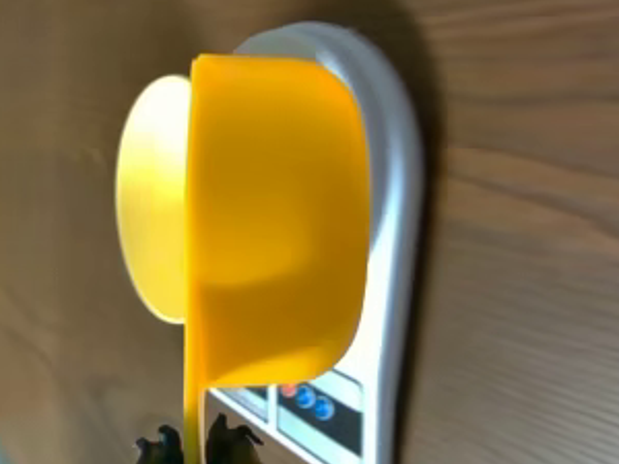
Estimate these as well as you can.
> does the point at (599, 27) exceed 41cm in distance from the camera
No.
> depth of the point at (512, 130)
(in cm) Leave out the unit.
28.0
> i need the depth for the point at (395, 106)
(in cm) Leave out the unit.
29.7
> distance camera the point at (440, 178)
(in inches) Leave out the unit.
12.0
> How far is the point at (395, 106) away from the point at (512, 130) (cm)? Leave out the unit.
4.8
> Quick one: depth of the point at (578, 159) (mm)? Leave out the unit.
261
